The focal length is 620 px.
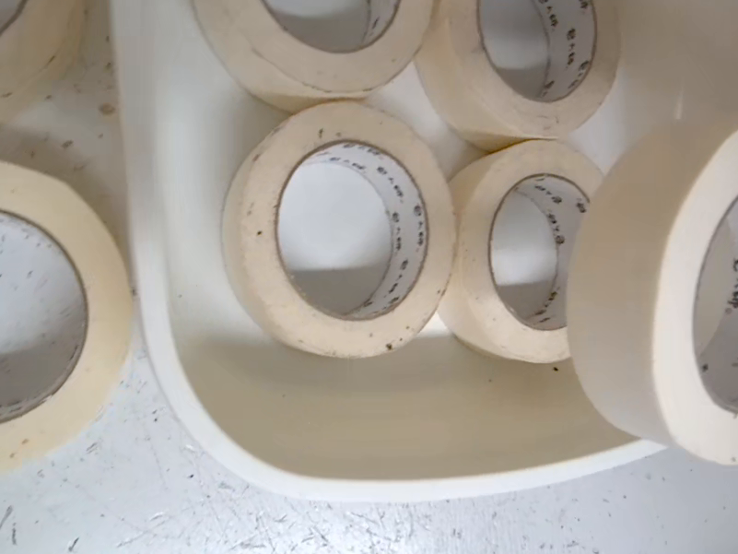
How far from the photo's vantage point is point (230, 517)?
30.1 centimetres

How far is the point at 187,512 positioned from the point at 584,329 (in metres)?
0.201

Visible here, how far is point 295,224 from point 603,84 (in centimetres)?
19.1

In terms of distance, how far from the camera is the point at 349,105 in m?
0.297

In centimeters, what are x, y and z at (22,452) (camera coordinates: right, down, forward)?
(-13.8, 6.5, 23.2)

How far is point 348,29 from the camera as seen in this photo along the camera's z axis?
0.338 m

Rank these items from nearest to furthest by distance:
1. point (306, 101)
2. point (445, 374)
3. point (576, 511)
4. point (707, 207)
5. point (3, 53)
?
1. point (707, 207)
2. point (3, 53)
3. point (306, 101)
4. point (445, 374)
5. point (576, 511)

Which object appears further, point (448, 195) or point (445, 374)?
point (445, 374)

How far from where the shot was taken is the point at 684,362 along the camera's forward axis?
0.696ft

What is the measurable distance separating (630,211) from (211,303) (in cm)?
18.9

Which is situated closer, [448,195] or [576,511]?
[448,195]

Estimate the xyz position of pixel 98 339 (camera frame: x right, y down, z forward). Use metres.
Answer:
(-0.112, 0.025, 0.246)

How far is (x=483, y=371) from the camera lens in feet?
1.201

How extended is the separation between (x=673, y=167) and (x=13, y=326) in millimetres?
269

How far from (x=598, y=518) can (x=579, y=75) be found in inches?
10.18

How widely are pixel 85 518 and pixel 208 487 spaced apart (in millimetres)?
58

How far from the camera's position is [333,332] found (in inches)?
11.32

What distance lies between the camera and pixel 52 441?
0.236 metres

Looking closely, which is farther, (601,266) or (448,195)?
(448,195)

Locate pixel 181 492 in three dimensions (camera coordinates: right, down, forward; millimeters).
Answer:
(-93, 100, 292)

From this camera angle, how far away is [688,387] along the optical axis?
0.215m

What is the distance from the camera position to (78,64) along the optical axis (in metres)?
0.281

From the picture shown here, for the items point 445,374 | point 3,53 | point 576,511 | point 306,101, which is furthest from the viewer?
point 576,511
